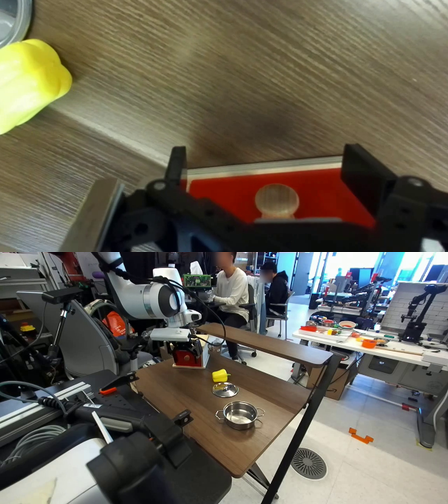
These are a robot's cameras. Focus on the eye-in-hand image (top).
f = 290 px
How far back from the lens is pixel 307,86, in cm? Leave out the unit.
19
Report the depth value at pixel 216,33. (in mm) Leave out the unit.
178
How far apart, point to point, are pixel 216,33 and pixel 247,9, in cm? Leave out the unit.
2
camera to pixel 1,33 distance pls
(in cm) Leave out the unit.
18
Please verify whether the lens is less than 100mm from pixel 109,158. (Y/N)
N
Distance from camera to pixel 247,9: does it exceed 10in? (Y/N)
N
